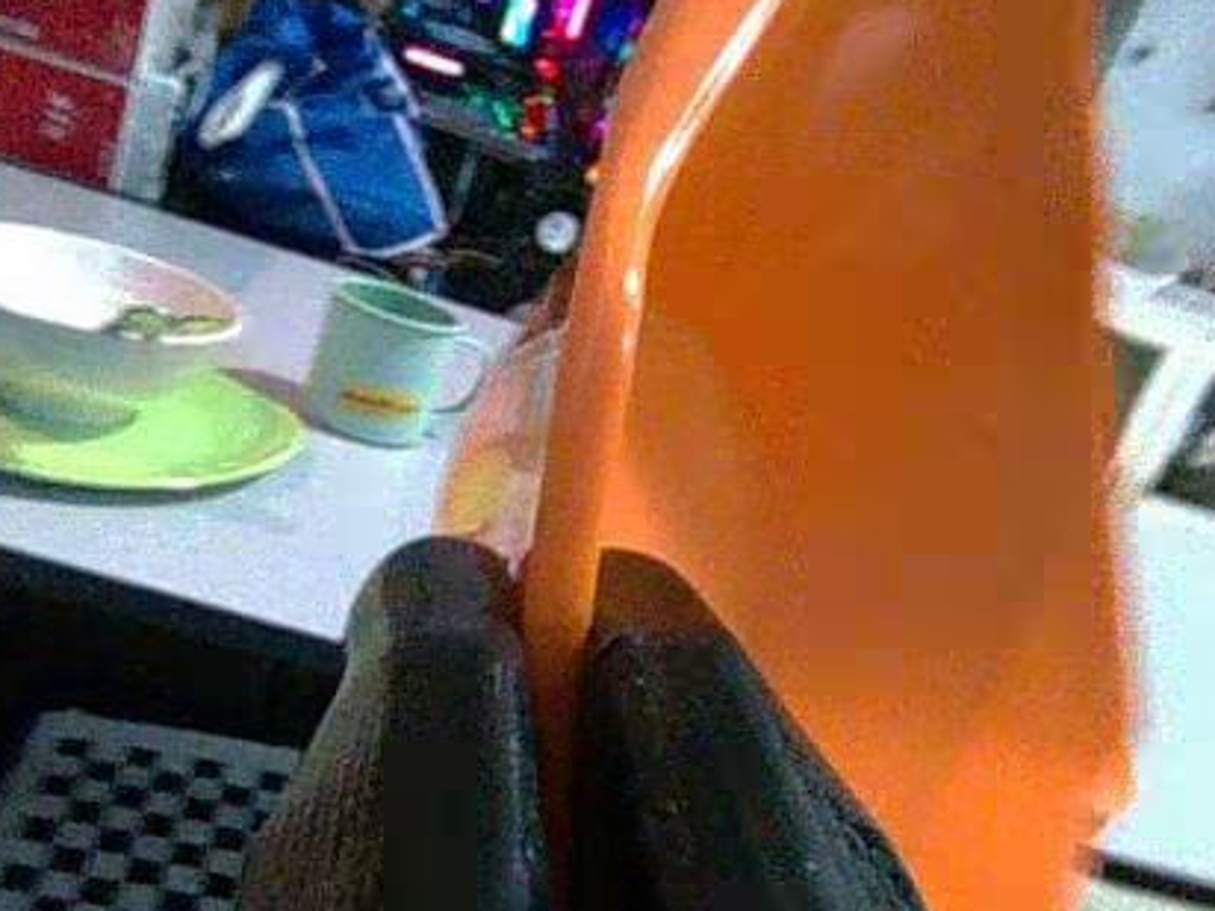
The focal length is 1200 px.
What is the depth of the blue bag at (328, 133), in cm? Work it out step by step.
True span: about 23.7 cm
Opposite edges: (213, 76), (435, 187)
Apparent span = sqrt((435 - 213)^2 + (187 - 76)^2) = 248 px
Depth = focal length * true span / apparent span = 1200 * 23.7 / 248 = 114.7 cm
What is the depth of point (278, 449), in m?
0.588
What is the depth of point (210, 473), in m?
0.545
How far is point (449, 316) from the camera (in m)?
0.692
